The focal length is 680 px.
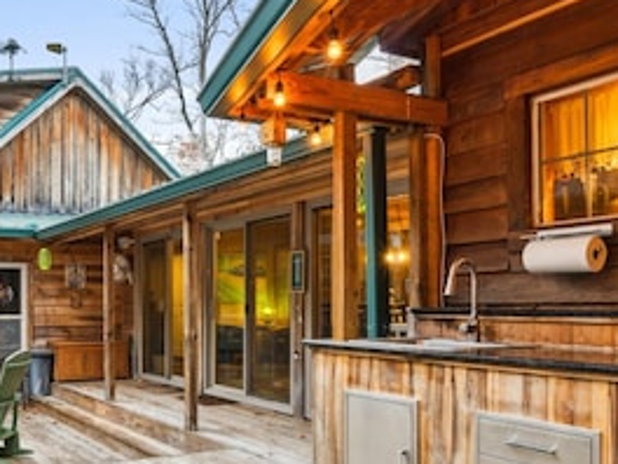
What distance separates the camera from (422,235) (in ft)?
14.4

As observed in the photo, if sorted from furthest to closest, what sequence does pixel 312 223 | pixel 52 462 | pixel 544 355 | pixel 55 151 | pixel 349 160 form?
pixel 55 151, pixel 312 223, pixel 52 462, pixel 349 160, pixel 544 355

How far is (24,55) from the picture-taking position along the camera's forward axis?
40.4 ft

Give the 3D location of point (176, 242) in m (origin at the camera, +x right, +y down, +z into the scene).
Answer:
(-1.72, 0.14, 8.54)

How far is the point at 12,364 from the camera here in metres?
4.52

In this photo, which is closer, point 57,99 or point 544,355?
point 544,355

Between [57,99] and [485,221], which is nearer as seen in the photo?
[485,221]

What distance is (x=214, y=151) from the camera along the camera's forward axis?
14896mm

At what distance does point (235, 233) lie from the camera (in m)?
7.64

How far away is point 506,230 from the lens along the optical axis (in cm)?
408

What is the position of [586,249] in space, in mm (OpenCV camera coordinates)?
(1240, 105, 3528)

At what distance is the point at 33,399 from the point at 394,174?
510 cm

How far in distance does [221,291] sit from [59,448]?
3.02 metres

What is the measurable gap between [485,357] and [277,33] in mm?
1801

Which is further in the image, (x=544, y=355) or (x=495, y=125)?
(x=495, y=125)

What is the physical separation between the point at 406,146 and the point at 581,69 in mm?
1461

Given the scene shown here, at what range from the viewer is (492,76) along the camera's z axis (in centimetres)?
422

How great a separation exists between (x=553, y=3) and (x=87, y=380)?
7.34 m

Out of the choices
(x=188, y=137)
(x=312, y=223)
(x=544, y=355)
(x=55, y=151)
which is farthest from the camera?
(x=188, y=137)

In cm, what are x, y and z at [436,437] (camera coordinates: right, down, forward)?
(49, 84, 286)

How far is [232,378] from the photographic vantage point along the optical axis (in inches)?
297

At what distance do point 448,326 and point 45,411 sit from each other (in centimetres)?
492

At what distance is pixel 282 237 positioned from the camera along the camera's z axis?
694cm
